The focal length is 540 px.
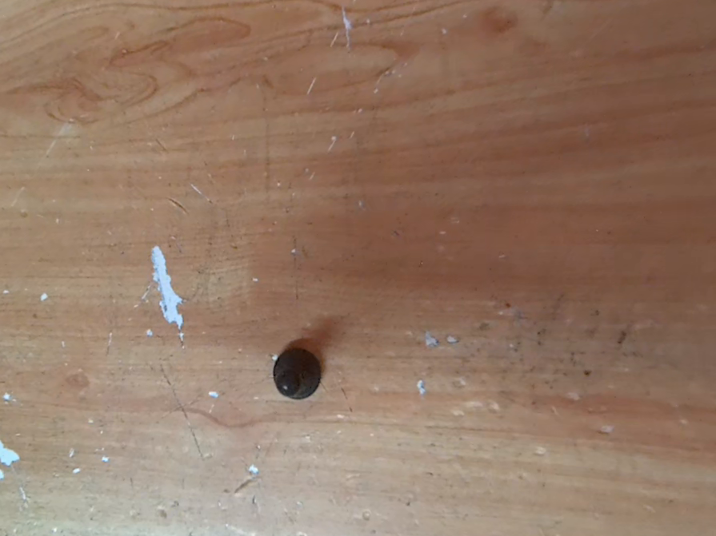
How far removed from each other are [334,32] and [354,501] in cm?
14.6

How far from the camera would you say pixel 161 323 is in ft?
0.602

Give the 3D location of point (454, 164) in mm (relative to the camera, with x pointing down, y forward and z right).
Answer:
(-31, 184, 28)

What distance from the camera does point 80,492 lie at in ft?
0.595

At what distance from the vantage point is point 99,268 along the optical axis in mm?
185

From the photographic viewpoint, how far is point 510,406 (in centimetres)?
18.0

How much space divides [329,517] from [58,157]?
0.157 metres

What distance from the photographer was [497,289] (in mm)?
182

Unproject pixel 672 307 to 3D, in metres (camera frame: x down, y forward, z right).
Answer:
(0.011, 0.181, 0.088)

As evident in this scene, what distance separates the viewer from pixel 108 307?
0.184 m

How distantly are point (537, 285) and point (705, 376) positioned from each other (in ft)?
0.164

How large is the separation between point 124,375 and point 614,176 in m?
0.170

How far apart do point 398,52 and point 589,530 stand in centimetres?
15.0

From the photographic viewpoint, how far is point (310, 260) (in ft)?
0.602

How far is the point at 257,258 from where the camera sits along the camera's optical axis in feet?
0.603

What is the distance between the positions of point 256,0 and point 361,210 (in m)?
0.079

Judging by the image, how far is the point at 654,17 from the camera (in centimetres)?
18.5

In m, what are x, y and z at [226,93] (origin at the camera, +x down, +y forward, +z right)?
(-0.058, 0.187, -0.048)
